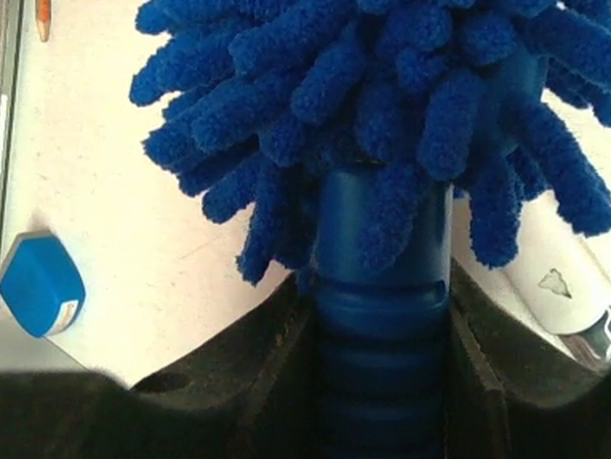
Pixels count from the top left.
3D distance between pixel x=544, y=115 and pixel x=520, y=154 ... 13 mm
depth to pixel x=391, y=304 ... 107 mm
depth order pixel x=85, y=277 vs pixel x=544, y=115 - farther ... pixel x=85, y=277
pixel x=85, y=277 → pixel x=391, y=304 length ... 294 mm
pixel x=135, y=131 ↔ pixel x=178, y=351 distance ... 112 mm
depth to pixel x=520, y=154 ... 107 mm
farther from viewpoint pixel x=274, y=405 vs pixel x=135, y=131 ... pixel x=135, y=131
depth of pixel x=178, y=351 ... 327 mm
